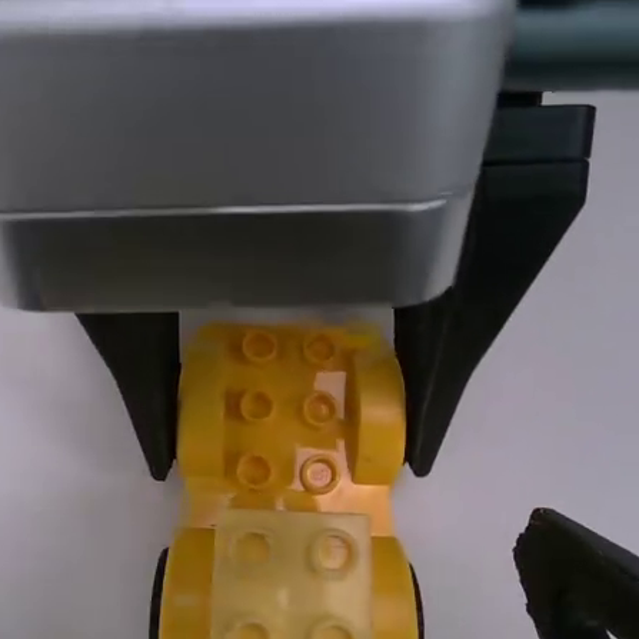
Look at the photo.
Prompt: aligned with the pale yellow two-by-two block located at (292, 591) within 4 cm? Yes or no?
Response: Yes

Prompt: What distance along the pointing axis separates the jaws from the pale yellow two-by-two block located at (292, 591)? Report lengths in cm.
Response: Around 0.8 cm to go.

